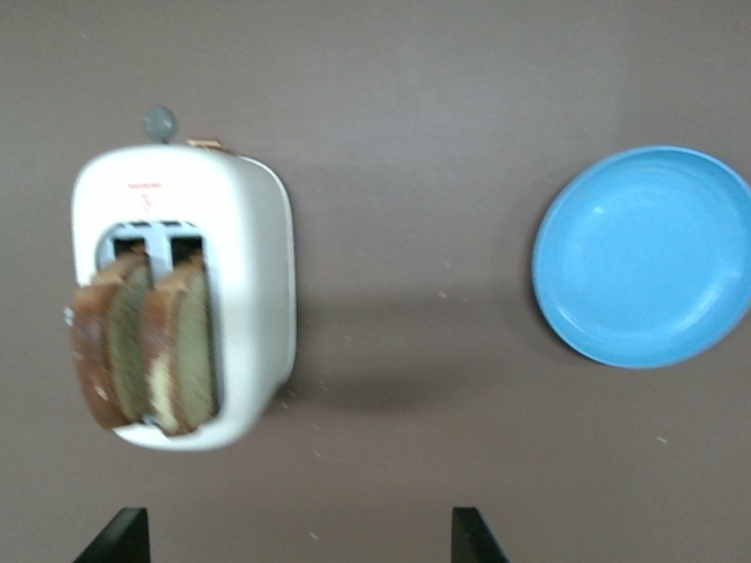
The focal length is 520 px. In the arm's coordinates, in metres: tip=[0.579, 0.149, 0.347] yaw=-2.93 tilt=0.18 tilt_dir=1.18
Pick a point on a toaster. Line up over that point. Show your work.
Toaster: at (239, 264)
Where the gripper would land: (361, 300)
Error right in the picture ~ -0.075 m
Error up in the picture ~ 0.057 m
Picture right, in the arm's axes = (cos(yaw), sin(yaw)) = (cos(-2.93), sin(-2.93)) = (-0.978, -0.210)
Picture up, in the arm's axes = (-sin(yaw), cos(yaw)) = (0.210, -0.978)
Move = error right * picture right + error up * picture up = -0.075 * (-0.978, -0.210) + 0.057 * (0.210, -0.978) = (0.085, -0.040) m
New position = tip + move = (0.579, 0.149) + (0.085, -0.040) = (0.664, 0.109) m
Length of the move = sqrt(0.085**2 + (-0.040)**2) = 0.094 m
Lined up before moving (within 0.02 m)? 0.094 >= 0.02, so no
